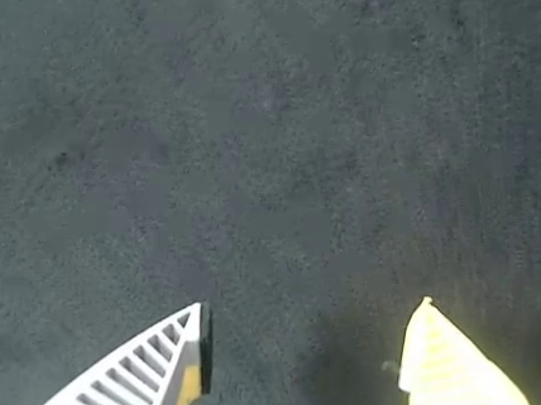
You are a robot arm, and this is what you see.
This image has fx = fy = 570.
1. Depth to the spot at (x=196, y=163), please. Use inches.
Close to 6.8 inches.
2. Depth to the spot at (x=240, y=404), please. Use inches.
Close to 6.0 inches.
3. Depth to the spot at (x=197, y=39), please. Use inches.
Close to 7.3 inches.
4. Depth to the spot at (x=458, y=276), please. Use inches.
Close to 6.0 inches.
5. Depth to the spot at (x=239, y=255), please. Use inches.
Close to 6.4 inches.
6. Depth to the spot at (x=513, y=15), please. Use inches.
Close to 6.7 inches.
